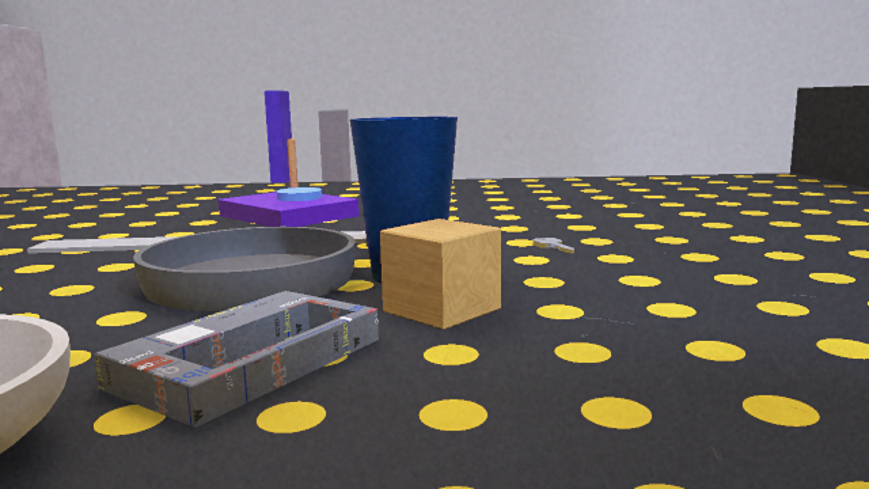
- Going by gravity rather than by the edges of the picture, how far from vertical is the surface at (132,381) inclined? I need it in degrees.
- 0°
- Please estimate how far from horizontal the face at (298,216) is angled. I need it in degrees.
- 89°
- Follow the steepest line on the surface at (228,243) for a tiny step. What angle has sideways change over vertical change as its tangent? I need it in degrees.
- 6°
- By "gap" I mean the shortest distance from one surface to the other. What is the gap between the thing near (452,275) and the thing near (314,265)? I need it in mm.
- 46 millimeters
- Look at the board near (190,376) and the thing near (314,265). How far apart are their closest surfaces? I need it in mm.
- 22 millimeters
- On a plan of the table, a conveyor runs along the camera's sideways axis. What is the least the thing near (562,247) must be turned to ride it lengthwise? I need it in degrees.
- 67°
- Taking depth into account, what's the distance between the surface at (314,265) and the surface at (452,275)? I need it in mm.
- 92 millimeters
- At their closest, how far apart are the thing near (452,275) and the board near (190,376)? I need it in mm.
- 30 millimeters
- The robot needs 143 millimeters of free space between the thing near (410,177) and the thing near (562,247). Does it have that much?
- no
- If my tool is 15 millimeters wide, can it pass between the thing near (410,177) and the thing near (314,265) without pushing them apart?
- no
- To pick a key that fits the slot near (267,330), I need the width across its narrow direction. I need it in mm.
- 30 millimeters
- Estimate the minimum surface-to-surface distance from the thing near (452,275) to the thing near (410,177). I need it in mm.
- 19 millimeters
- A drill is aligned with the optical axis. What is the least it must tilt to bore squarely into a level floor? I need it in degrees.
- 78°
